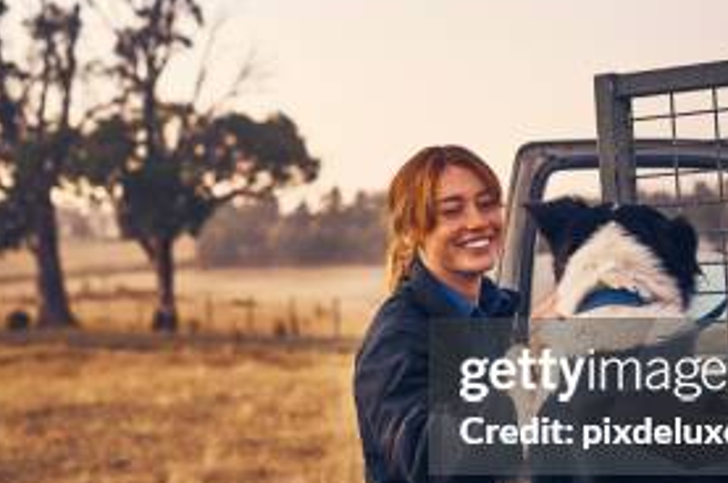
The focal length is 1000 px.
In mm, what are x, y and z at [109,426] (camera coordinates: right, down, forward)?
(-3023, 2195, 11708)

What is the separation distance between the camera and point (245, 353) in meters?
19.8

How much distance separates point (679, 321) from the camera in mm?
1901

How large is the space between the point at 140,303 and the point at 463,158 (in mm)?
34995

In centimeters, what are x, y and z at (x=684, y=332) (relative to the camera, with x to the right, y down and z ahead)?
(58, 17, 189)

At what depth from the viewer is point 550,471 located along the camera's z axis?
5.78ft

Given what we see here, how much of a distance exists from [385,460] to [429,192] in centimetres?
72

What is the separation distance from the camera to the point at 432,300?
2506 millimetres

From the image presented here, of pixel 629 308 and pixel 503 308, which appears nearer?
pixel 629 308

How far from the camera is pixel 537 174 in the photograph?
147 inches

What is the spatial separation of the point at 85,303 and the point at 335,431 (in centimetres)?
2801

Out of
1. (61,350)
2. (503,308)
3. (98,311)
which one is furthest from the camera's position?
(98,311)

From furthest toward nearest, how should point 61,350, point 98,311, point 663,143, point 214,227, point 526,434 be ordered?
1. point 214,227
2. point 98,311
3. point 61,350
4. point 663,143
5. point 526,434

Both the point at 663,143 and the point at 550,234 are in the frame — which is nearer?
the point at 550,234

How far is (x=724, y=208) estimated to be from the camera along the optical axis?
244 cm

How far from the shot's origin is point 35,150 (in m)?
27.3

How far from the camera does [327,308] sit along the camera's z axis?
3186cm

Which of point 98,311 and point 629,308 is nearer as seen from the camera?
point 629,308

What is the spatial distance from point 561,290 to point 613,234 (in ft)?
0.53

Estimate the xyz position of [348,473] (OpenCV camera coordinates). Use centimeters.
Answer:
(-15, 212, 920)

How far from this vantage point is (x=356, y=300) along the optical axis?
116 ft

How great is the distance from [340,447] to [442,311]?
817 centimetres

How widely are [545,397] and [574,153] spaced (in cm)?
210
